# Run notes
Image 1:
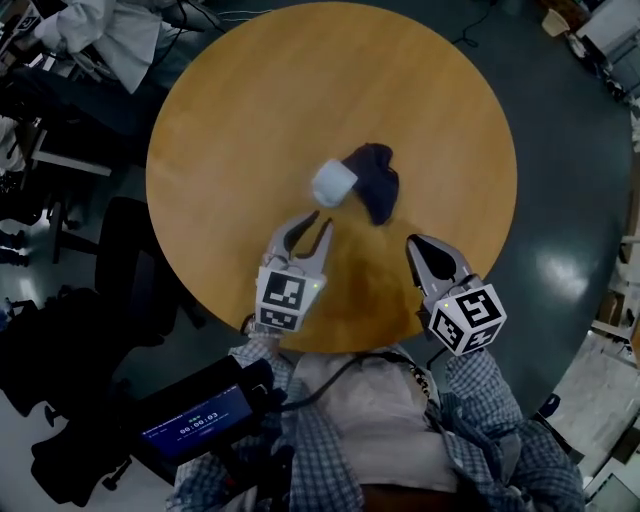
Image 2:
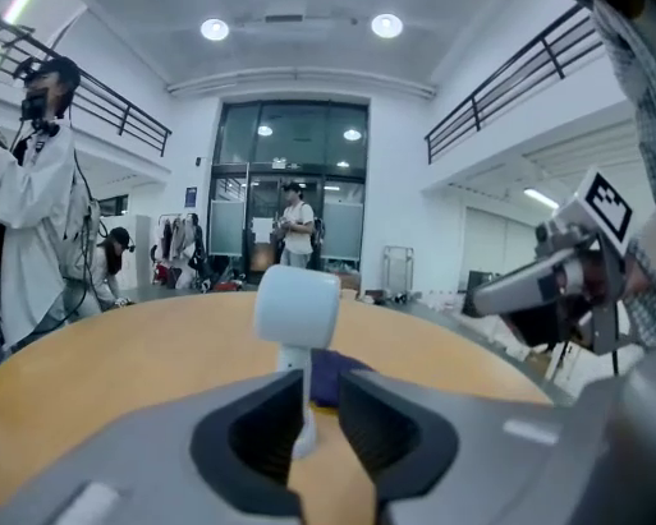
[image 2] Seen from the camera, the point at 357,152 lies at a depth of 370 centimetres.
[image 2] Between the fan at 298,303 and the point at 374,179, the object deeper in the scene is the point at 374,179.
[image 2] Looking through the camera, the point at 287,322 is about 12 centimetres away.
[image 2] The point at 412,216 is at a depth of 363 centimetres.
